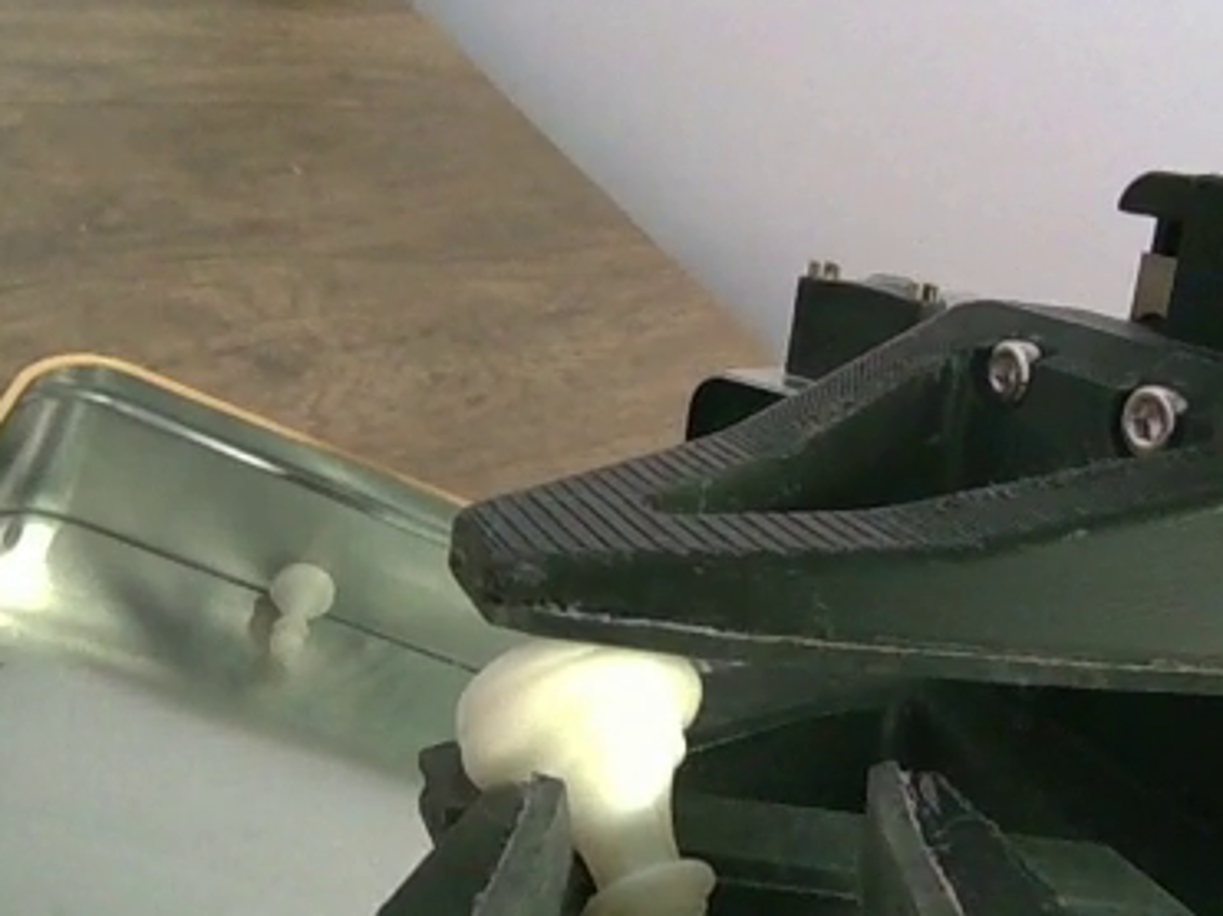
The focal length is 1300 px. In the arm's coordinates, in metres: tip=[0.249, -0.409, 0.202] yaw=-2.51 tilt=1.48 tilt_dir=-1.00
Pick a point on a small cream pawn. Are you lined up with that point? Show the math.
Small cream pawn: at (591, 719)
Where the gripper would land if it went straight down: (701, 876)
Offset right in the image ≈ -0.013 m
Offset up in the image ≈ 0.006 m
Image right, in the arm's axes = (cos(yaw), sin(yaw)) = (cos(-2.51), sin(-2.51)) = (-0.807, -0.590)
Image up, in the arm's axes = (-sin(yaw), cos(yaw)) = (0.590, -0.807)
Move = offset right × image right + offset up × image up = -0.013 × (-0.807, -0.590) + 0.006 × (0.590, -0.807) = (0.014, 0.003) m
New position = tip + move = (0.249, -0.409) + (0.014, 0.003) = (0.263, -0.406) m
Distance to move = √(0.014² + 0.003²) = 0.014 m
Lined up (within 0.02 m)? 0.014 < 0.02, so yes
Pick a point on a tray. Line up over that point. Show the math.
Tray: at (51, 838)
Where the gripper would land if it went straight down: (701, 876)
Offset right in the image ≈ -0.041 m
Offset up in the image ≈ 0.110 m
Image right, in the arm's axes = (cos(yaw), sin(yaw)) = (cos(-2.51), sin(-2.51)) = (-0.807, -0.590)
Image up, in the arm's axes = (-sin(yaw), cos(yaw)) = (0.590, -0.807)
Move = offset right × image right + offset up × image up = -0.041 × (-0.807, -0.590) + 0.110 × (0.590, -0.807) = (0.098, -0.065) m
New position = tip + move = (0.249, -0.409) + (0.098, -0.065) = (0.347, -0.474) m
Distance to move = √(0.098² + (-0.065)²) = 0.118 m
Lined up to begin with (within 0.02 m)? 0.118 ≥ 0.02, so no
